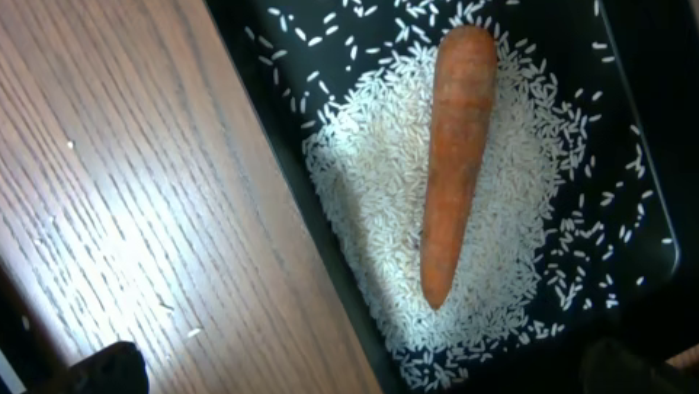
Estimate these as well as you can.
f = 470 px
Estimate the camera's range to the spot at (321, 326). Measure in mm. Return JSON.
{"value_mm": 238}
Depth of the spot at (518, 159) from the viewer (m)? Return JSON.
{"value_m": 0.234}
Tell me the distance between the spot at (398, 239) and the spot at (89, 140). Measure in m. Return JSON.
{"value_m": 0.150}
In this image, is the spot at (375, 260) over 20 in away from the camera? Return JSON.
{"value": false}
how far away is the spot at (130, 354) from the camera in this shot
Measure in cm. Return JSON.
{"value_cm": 9.5}
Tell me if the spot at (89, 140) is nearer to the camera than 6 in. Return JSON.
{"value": false}
